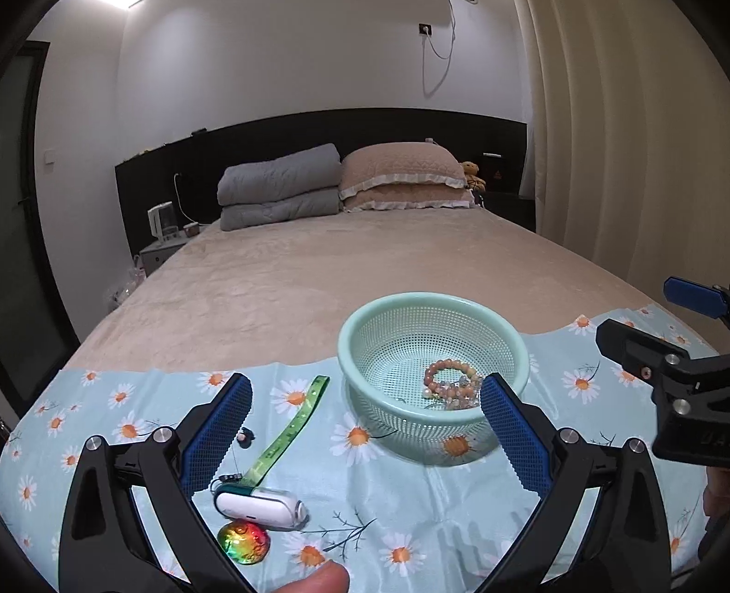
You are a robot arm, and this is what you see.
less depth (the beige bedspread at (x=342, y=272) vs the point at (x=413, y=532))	point at (x=413, y=532)
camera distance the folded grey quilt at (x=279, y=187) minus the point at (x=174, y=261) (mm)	352
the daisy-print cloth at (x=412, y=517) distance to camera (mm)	187
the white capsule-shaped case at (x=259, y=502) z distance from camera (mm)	180
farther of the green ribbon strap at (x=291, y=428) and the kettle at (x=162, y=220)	kettle
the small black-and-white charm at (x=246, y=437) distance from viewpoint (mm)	261
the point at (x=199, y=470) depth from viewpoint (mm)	61
